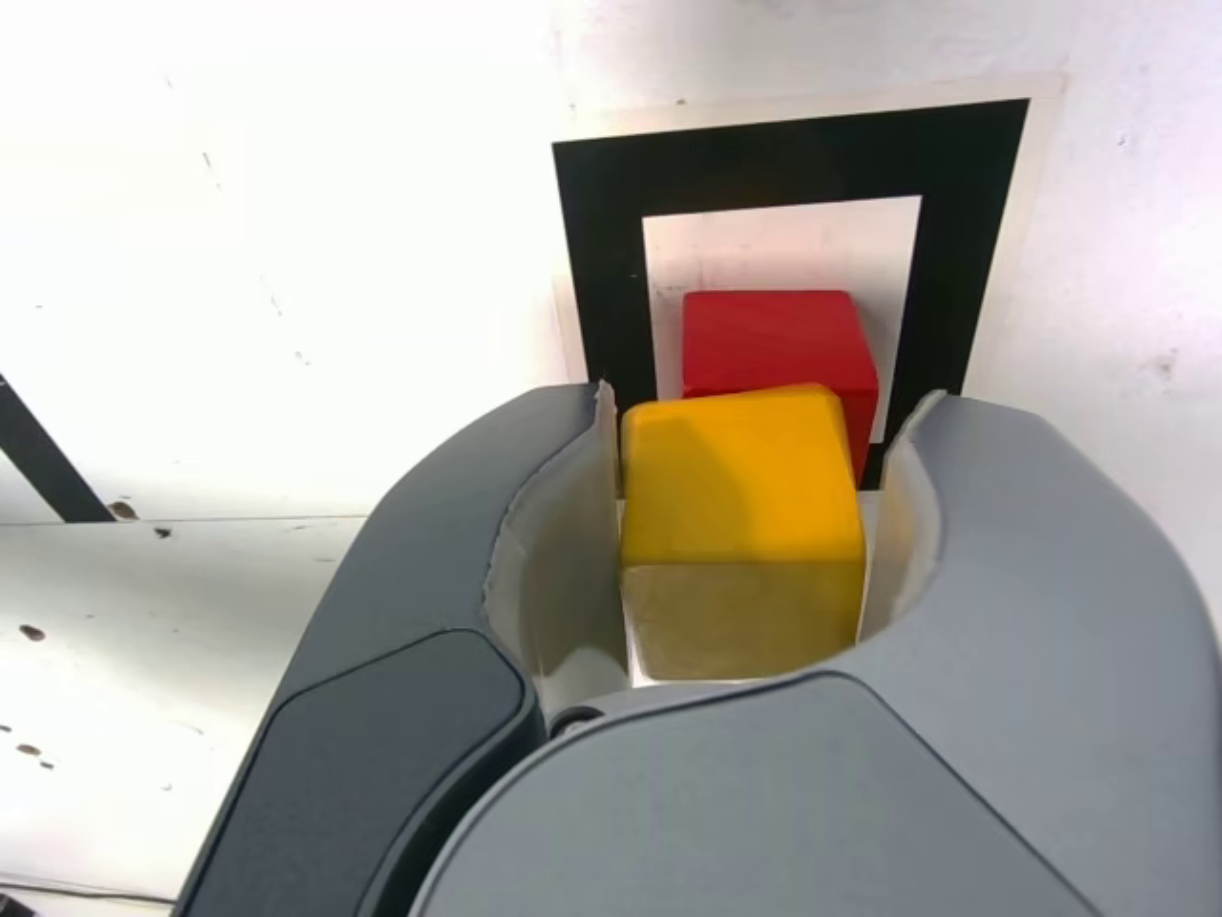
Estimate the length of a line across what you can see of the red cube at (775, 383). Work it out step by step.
Actual size ≈ 3.9 cm
Edges: (682, 383), (877, 383)
Size in the image = 877 - 682 = 195 px
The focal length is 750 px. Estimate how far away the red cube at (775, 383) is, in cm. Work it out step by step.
Distance = focal length * actual size / size in the image = 750 * 3.9 / 195 = 15.0 cm
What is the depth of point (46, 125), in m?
0.17
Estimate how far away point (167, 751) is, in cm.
36.1
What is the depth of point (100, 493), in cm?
24.2
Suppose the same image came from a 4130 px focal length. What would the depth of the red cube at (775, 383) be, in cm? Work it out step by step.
Distance = focal length * actual size / size in the image = 4130 * 3.9 / 195 = 82.6 cm
